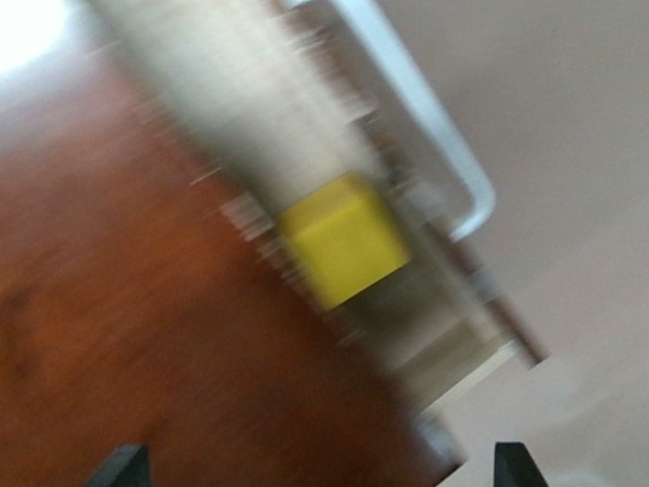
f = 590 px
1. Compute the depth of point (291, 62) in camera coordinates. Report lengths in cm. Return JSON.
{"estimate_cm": 28.9}
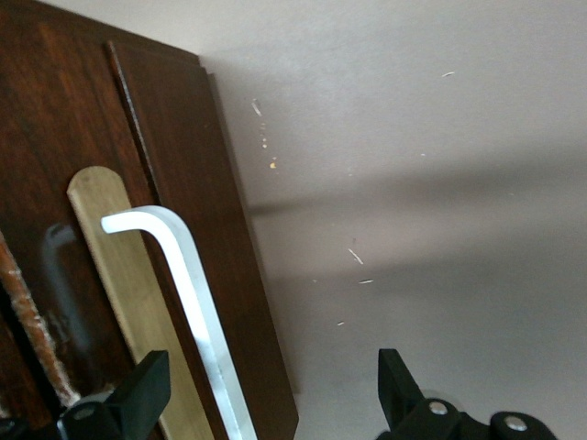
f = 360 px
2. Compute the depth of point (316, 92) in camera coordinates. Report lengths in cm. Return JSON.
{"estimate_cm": 26.3}
